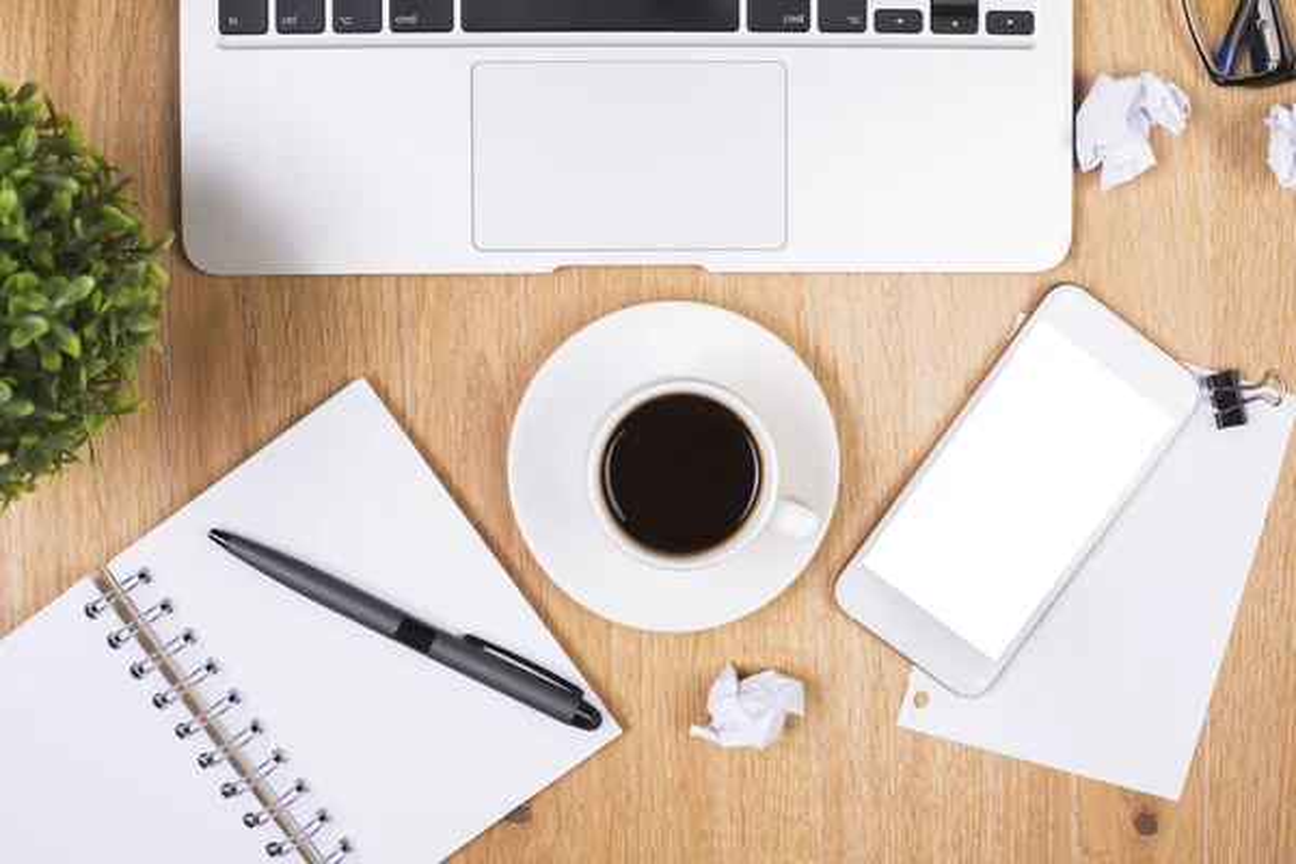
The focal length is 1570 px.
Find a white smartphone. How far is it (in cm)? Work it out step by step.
Position in the image: (1018, 489)
Edges: (901, 649), (1135, 333)
Size in pixels = √((1135 − 901)² + (649 − 333)²) = 393 px
Physical size ≈ 13.9 cm
Distance = focal length × physical size ÷ size in pixels = 1570 × 13.9 ÷ 393 = 55.5 cm
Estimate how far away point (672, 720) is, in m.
0.562
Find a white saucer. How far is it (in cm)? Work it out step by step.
Position in the image: (577, 420)
Edges: (582, 601), (746, 320)
Size in pixels = √((746 − 582)² + (601 − 320)²) = 325 px
Physical size ≈ 11.3 cm
Distance = focal length × physical size ÷ size in pixels = 1570 × 11.3 ÷ 325 = 54.6 cm
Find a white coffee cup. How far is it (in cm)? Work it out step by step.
Position in the image: (759, 513)
Edges: (590, 441), (817, 528)
Size in pixels = √((817 − 590)² + (528 − 441)²) = 243 px
Physical size ≈ 7.9 cm
Distance = focal length × physical size ÷ size in pixels = 1570 × 7.9 ÷ 243 = 51.0 cm
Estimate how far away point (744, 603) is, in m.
0.545
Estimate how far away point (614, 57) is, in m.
0.546
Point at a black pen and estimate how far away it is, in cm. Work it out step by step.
Position in the image: (424, 638)
Edges: (208, 534), (601, 720)
Size in pixels = √((601 − 208)² + (720 − 534)²) = 435 px
Physical size ≈ 15.2 cm
Distance = focal length × physical size ÷ size in pixels = 1570 × 15.2 ÷ 435 = 54.9 cm
